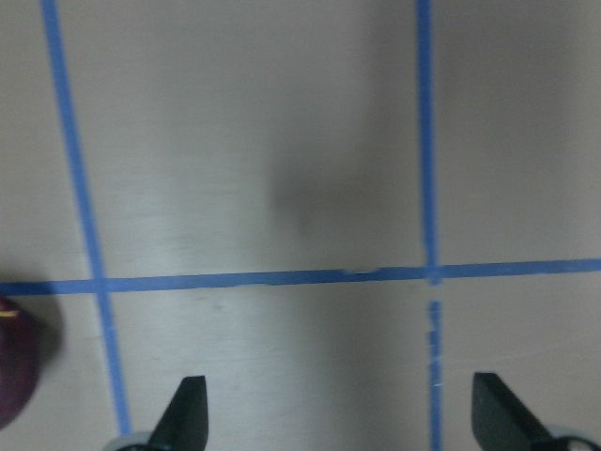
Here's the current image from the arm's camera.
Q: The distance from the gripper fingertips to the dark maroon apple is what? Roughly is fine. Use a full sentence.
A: From the end effector fingertips to the dark maroon apple it is 10 in.
